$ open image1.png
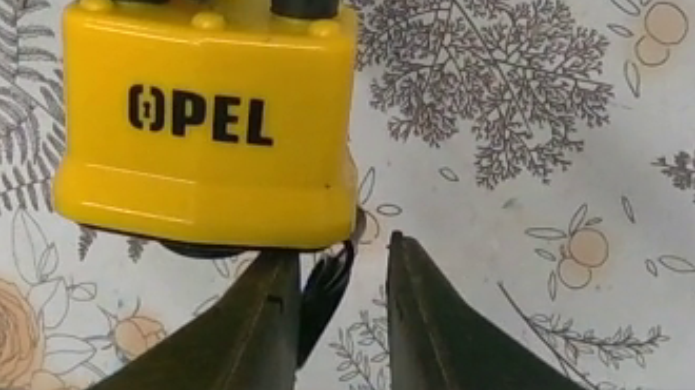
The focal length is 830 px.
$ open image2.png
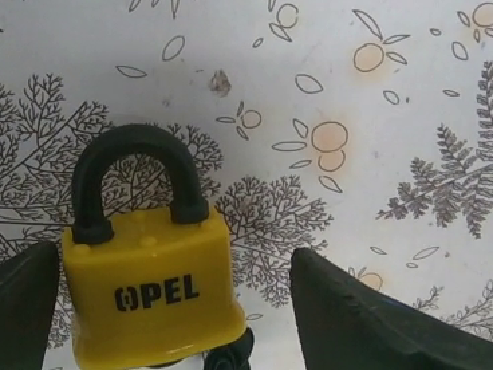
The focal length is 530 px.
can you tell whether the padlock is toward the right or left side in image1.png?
Left.
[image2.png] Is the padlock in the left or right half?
Left.
